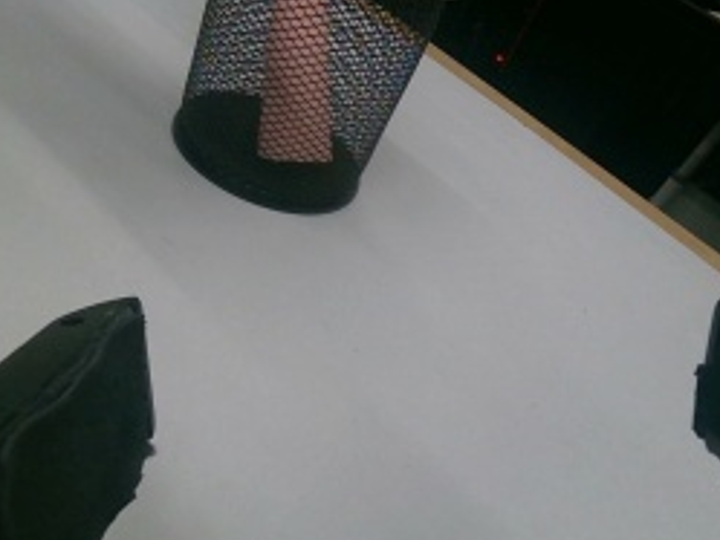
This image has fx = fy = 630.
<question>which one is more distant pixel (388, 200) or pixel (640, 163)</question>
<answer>It's pixel (640, 163).</answer>
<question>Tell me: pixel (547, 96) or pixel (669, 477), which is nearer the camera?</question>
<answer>The nearer one is pixel (669, 477).</answer>
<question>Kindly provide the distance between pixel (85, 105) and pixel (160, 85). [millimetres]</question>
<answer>About 44 mm apart.</answer>
